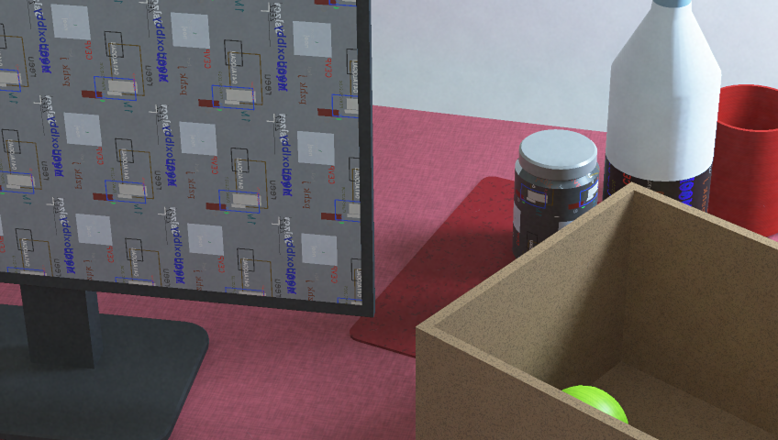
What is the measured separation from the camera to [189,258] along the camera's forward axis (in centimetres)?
141.1

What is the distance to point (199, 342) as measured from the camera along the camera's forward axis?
1531mm

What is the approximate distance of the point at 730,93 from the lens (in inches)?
66.52

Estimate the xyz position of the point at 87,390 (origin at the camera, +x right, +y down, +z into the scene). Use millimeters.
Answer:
(-245, 139, 1476)

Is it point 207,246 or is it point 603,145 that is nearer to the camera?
point 207,246

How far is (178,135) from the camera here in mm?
1353

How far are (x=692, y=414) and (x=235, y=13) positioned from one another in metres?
0.491

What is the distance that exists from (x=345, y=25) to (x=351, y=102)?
6.2 cm

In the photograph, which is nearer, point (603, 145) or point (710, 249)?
point (710, 249)

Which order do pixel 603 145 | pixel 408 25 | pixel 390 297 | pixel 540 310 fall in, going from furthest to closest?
pixel 408 25 > pixel 603 145 > pixel 390 297 > pixel 540 310

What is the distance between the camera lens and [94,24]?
131.4 centimetres

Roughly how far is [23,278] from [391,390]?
311 millimetres

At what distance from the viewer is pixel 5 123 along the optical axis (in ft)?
4.506

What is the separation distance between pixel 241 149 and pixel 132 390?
24.9 centimetres

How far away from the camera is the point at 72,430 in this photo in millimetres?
1433

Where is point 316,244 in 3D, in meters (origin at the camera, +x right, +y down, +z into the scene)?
(-0.056, 0.019, 1.384)

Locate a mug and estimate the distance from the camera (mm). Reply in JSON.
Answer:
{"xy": [746, 159], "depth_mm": 1630}

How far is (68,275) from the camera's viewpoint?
1441mm
